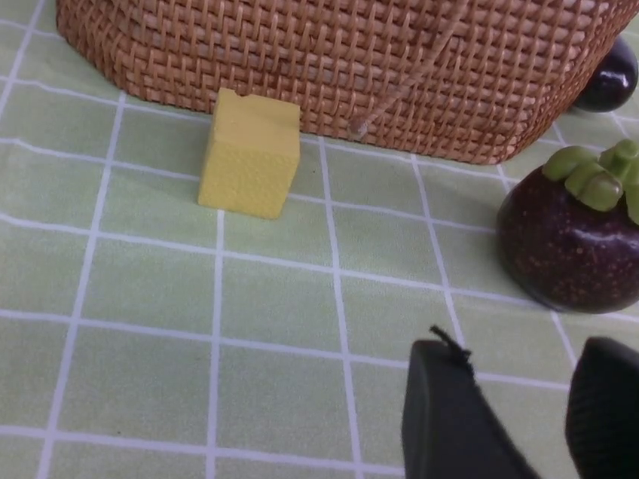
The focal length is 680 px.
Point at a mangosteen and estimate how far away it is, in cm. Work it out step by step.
Location: (585, 252)
Edge pixels: (574, 146), (595, 313)
Size in the image = √((595 − 574)² + (313 − 146)²) = 168 px
True size ≈ 6.8 cm
Distance from the camera = focal length × true size ÷ size in the image = 680 × 6.8 ÷ 168 = 27.5 cm
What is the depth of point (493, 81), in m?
0.298
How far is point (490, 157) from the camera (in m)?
0.338
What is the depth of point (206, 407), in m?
0.227
